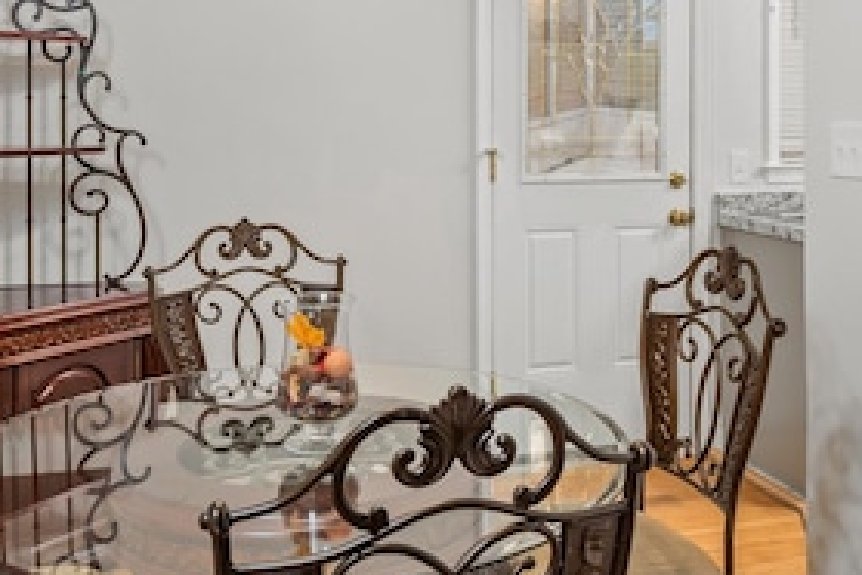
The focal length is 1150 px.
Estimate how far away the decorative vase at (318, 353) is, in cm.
211.1
